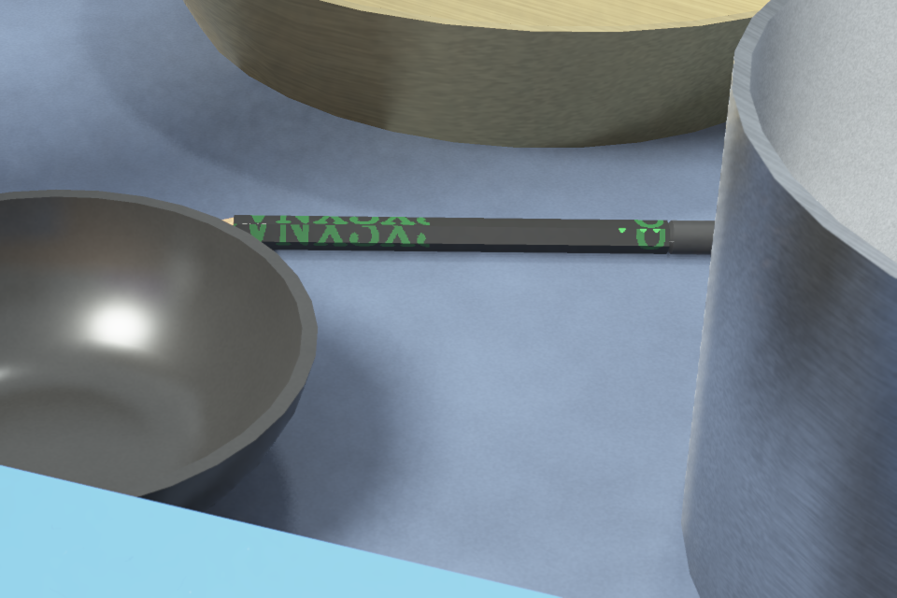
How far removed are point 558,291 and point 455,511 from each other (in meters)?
0.083

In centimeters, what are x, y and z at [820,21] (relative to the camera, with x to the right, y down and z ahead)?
(7.2, -5.3, 35.6)

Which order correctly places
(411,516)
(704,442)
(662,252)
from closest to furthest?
(704,442), (411,516), (662,252)

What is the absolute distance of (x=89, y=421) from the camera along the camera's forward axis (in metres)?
0.374

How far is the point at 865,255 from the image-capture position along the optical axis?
0.877ft

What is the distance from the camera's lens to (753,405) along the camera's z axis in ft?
1.004

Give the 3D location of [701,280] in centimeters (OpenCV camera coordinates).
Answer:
(6.0, -0.4, 43.5)

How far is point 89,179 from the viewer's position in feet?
1.512

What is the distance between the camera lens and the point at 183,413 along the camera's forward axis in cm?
37.6

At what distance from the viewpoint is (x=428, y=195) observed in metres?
0.462

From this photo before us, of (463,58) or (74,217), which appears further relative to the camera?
(463,58)

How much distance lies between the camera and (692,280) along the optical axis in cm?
43.5

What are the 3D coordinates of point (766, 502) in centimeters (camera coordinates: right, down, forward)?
(5.3, 3.4, 30.8)

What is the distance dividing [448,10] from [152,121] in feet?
0.338

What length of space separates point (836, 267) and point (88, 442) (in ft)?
0.536

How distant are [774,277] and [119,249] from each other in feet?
0.517

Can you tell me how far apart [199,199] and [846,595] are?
0.215 m

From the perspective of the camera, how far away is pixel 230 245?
0.381 m

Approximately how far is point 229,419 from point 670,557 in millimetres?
91

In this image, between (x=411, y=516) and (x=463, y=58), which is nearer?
(x=411, y=516)

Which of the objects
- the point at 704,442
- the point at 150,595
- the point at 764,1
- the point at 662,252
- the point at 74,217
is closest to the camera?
the point at 150,595

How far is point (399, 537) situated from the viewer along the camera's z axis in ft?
1.164
